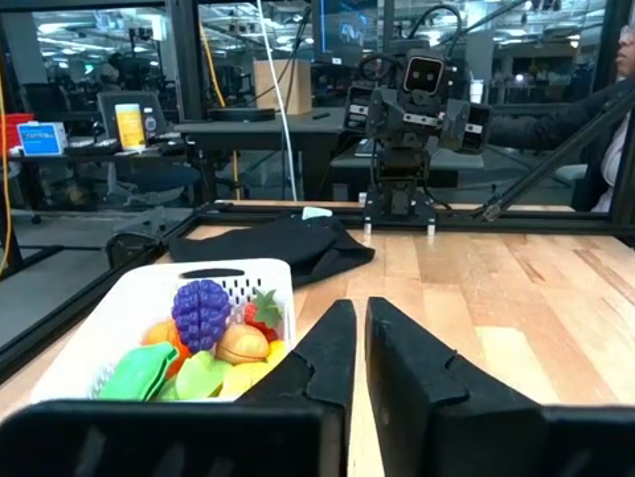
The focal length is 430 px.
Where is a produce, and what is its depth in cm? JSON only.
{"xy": [201, 310], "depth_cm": 36.6}
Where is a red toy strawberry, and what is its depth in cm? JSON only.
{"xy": [262, 316], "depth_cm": 39.0}
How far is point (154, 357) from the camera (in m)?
0.30
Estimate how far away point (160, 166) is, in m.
3.05
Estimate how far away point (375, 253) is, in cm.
63.4
